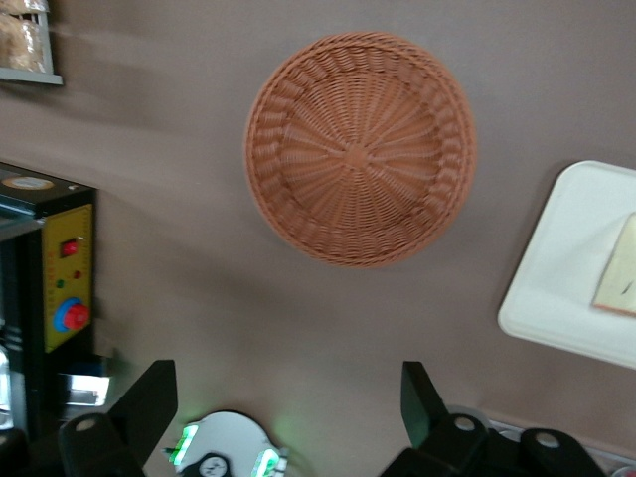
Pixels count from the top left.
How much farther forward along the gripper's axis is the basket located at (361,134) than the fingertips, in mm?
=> 382 mm
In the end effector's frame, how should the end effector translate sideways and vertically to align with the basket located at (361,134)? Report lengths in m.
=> right 0.069 m / up 0.137 m
